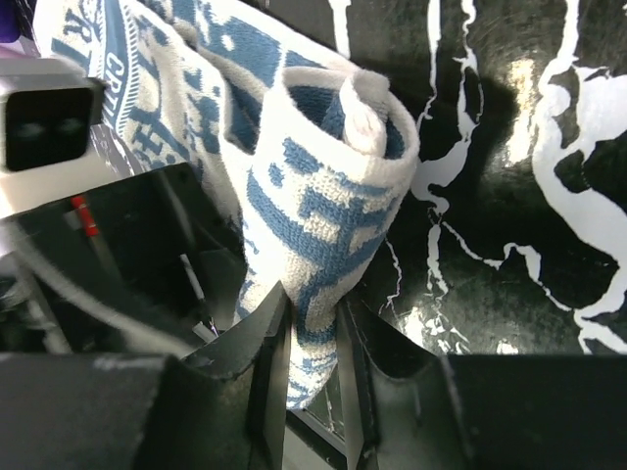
Depth to point (386, 55), please. Measure in millimetres. I'd say 119 mm.
Depth to point (71, 227), please. Measure in millimetres. I'd say 158 mm.
Depth to point (295, 336), please. Measure in millimetres. I'd say 141 mm.
Depth to point (336, 327), please. Measure in millimetres. I'd say 136 mm.
Depth to point (37, 277), please. Measure in millimetres. I'd say 152 mm.
Depth to point (458, 156), please. Measure in millimetres. I'd say 114 mm.
What's the distance to point (309, 148) from the camera position? Measure in millimetres. Depth: 98 mm.
